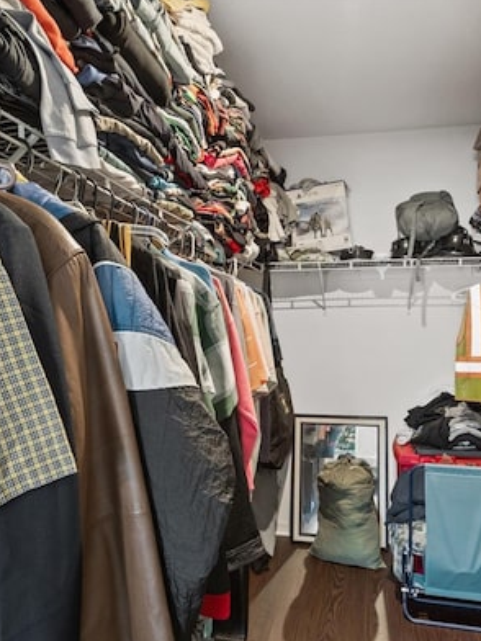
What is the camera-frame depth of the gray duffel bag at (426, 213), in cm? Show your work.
Edges: (395, 216), (459, 216)
Actual size across the line of sight ≈ 37.7 cm
Size in the image = 459 - 395 = 64 px
Focal length ≈ 420 px
Distance from the camera = focal length * actual size / size in the image = 420 * 37.7 / 64 = 247.4 cm
